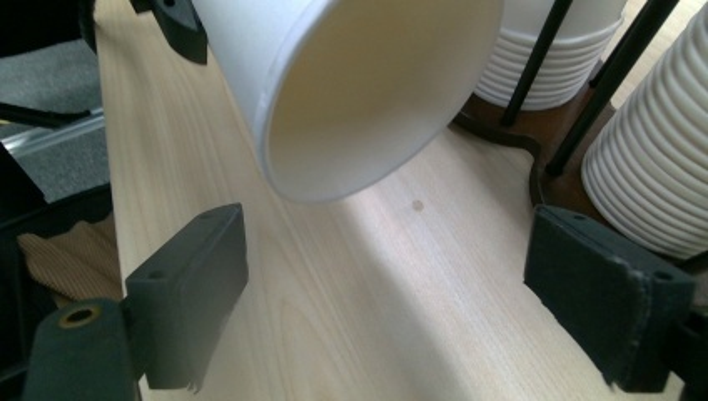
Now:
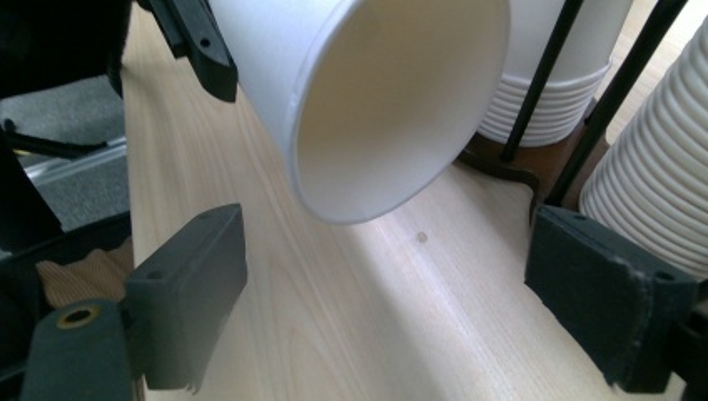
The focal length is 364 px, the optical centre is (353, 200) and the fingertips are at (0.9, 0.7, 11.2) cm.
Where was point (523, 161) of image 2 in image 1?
[524, 125]
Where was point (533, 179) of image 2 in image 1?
[534, 145]
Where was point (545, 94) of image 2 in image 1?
[550, 52]
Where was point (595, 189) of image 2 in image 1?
[600, 155]
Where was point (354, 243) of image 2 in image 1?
[348, 211]
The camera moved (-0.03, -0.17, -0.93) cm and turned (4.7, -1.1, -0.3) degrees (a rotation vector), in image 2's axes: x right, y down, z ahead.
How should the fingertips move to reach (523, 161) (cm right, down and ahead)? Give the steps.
Same point in image 1: (524, 125)
Lens distortion: small
With the camera's turn undone = (524, 125) rotated by (-4.7, 1.1, 0.3) degrees = (531, 156)
Parallax in x = 531 − 523 = 8 px, too small to triangulate
Estimated depth ≈ 20.9 cm
Right of the camera = (x − centre x) × depth ÷ focal length = (523 − 353) × 20.9 ÷ 364 = 9.8 cm
Down from the camera = (y − centre y) × depth ÷ focal length = (161 − 200) × 20.9 ÷ 364 = -2.2 cm
From the fingertips = (right, down, depth) − fingertips = (9.8, -2.2, 20.9) − (0.9, 0.7, 11.2) = (8.9, -2.9, 9.7) cm
Between the fingers? no
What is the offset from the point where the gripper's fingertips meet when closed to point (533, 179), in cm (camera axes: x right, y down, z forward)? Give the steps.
Same point in image 1: (534, 145)
Lens distortion: small
With the camera's turn undone = (534, 145) rotated by (-4.7, 1.1, 0.3) degrees = (541, 176)
Parallax in x = 541 − 533 = 8 px, too small to triangulate
Estimated depth ≈ 20.6 cm
Right of the camera = (x − centre x) × depth ÷ focal length = (533 − 353) × 20.6 ÷ 364 = 10.2 cm
Down from the camera = (y − centre y) × depth ÷ focal length = (179 − 200) × 20.6 ÷ 364 = -1.2 cm
From the fingertips = (right, down, depth) − fingertips = (10.2, -1.2, 20.6) − (0.9, 0.7, 11.2) = (9.3, -1.9, 9.4) cm
Between the fingers? no
